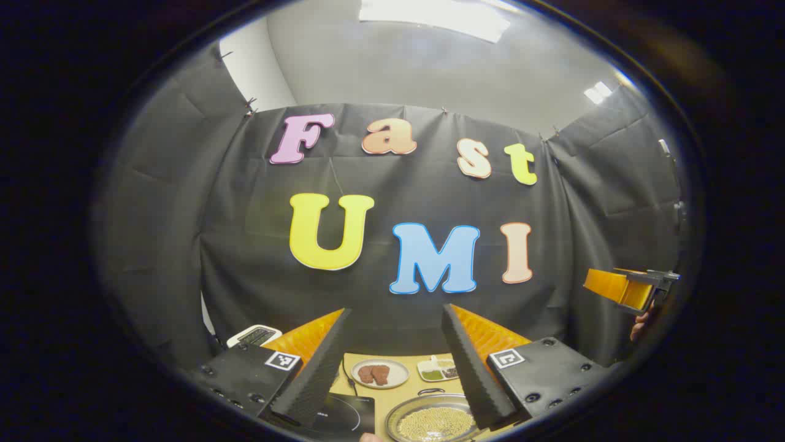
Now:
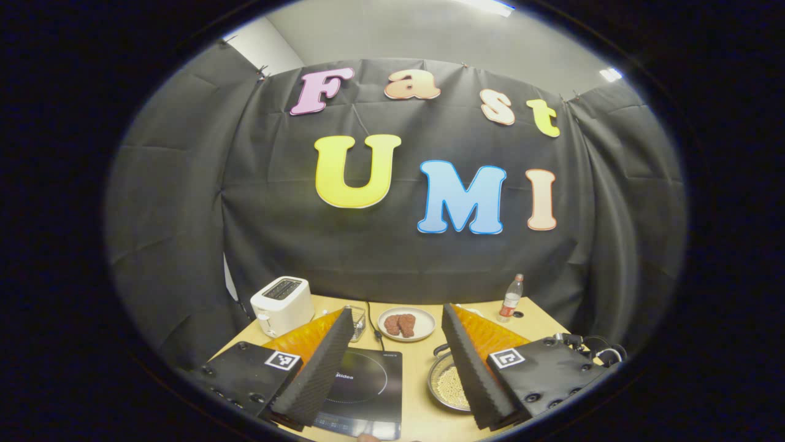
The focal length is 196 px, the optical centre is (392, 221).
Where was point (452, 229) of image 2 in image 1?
[424, 290]
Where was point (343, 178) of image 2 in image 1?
[316, 239]
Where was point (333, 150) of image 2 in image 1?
[307, 209]
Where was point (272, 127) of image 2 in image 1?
[252, 175]
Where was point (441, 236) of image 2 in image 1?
[414, 296]
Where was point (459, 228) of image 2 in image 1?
[431, 289]
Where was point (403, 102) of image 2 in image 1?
[379, 158]
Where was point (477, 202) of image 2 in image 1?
[450, 263]
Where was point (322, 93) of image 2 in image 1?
[302, 142]
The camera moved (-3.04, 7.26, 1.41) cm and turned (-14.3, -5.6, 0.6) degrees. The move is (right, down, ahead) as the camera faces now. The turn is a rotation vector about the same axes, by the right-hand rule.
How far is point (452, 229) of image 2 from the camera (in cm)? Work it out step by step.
Match in image 1: (424, 290)
Lens distortion: too large to triangulate
Depth by eye ≈ 68.1 cm
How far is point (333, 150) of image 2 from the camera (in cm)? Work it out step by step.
Match in image 1: (307, 209)
Lens distortion: too large to triangulate
Depth by eye ≈ 65.4 cm
